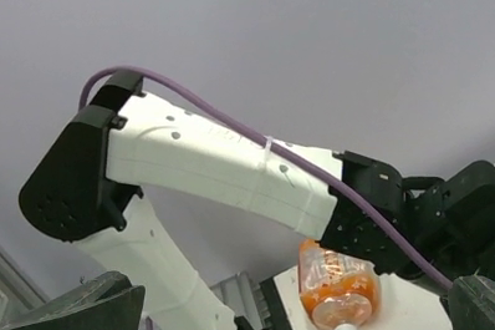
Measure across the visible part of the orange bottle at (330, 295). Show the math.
Real size ≈ 11.2 cm
Endpoints: (298, 283), (376, 312)
Size in the image = √((376 - 298)² + (312 - 283)²) = 83 px
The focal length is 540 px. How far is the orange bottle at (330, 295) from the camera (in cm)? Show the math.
Depth = focal length · real size / size in the image = 540 · 11.2 / 83 = 72.9 cm
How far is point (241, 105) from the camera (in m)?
0.766
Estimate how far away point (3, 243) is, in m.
0.767
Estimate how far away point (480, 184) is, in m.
0.417
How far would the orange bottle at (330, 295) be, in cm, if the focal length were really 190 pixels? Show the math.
Depth = focal length · real size / size in the image = 190 · 11.2 / 83 = 25.6 cm
